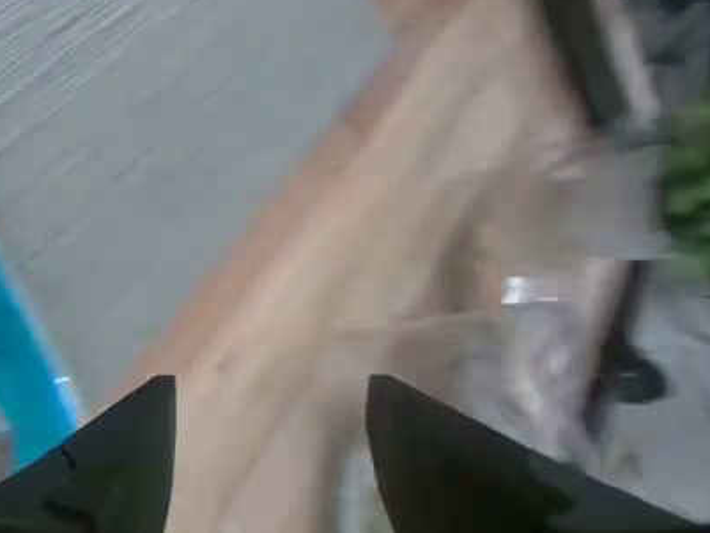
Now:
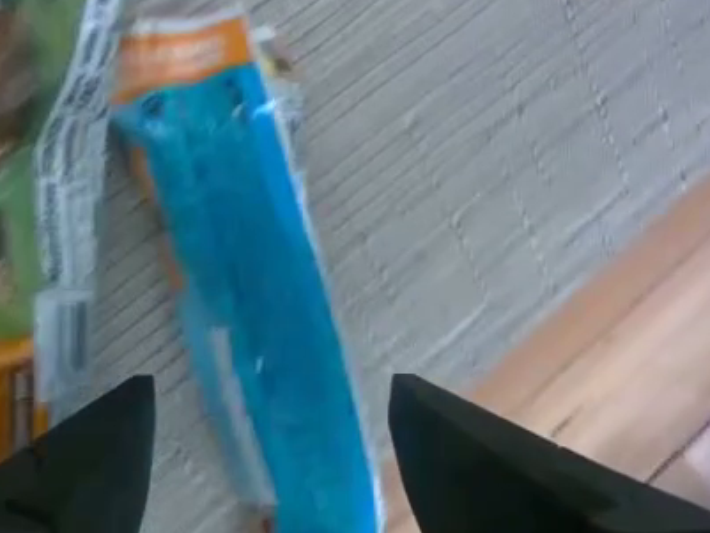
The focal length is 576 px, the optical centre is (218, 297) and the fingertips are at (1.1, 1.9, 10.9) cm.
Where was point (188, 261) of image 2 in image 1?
out of view
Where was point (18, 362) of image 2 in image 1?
out of view
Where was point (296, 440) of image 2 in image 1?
[8, 375]
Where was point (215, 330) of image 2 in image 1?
out of view
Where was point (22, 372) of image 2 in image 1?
out of view
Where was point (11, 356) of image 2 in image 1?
out of view
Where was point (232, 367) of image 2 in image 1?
out of view
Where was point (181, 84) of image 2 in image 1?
out of view
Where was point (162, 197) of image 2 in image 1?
out of view
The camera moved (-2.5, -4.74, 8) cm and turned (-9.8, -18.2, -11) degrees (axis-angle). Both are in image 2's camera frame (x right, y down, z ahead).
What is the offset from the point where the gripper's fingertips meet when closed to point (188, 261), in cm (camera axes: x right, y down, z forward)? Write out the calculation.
In image 1: out of view, so can't triangulate
Depth by eye ≈ 12.0 cm
Right of the camera = (x - centre x) * depth / focal length = (188 - 218) * 12.0 / 576 = -0.6 cm
Down from the camera = (y - centre y) * depth / focal length = (261 - 297) * 12.0 / 576 = -0.8 cm
From the fingertips = (right, down, depth) - fingertips = (-0.6, -0.8, 12.0) - (1.1, 1.9, 10.9) = (-1.7, -2.7, 1.1) cm
Between the fingers? no
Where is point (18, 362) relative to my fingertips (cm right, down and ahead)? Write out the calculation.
In image 1: out of view, so can't triangulate
Depth by eye ≈ 10.0 cm
Right of the camera = (x - centre x) * depth / focal length = (18 - 218) * 10.0 / 576 = -3.5 cm
Down from the camera = (y - centre y) * depth / focal length = (362 - 297) * 10.0 / 576 = 1.1 cm
From the fingertips = (right, down, depth) - fingertips = (-3.5, 1.1, 10.0) - (1.1, 1.9, 10.9) = (-4.6, -0.8, -0.9) cm
Between the fingers? maybe
